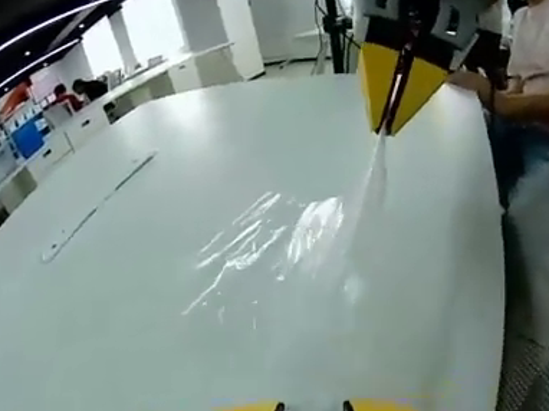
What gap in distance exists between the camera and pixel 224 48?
12.575 ft

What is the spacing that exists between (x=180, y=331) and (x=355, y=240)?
17.2 centimetres

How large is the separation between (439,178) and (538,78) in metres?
0.706

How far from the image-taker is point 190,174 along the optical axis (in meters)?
0.468

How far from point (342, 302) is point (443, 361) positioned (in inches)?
3.43

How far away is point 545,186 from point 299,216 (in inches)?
9.69

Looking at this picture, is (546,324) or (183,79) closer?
(546,324)

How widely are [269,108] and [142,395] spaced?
0.584m

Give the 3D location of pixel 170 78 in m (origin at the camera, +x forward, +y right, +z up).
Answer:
(2.988, -1.146, 1.415)

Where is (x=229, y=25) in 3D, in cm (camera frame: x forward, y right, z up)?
(396.6, -74.5, 273.1)

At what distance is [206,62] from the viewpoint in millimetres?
3597

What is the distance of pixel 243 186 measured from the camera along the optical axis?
39.1 centimetres

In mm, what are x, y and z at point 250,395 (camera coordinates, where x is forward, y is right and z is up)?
(172, -19, -123)

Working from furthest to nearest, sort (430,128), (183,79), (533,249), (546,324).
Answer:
(183,79)
(430,128)
(533,249)
(546,324)

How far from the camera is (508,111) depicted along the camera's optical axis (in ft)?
1.904

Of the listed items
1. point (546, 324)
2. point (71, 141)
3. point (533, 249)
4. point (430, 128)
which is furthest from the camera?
point (71, 141)

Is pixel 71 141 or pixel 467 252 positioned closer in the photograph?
pixel 467 252

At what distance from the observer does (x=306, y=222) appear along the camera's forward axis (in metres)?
0.301

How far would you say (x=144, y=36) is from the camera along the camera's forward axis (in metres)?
4.744

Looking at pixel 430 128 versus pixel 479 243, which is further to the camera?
pixel 430 128

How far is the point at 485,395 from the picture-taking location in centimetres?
12.5

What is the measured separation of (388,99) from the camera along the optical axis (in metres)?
0.154

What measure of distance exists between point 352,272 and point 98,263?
0.319 m
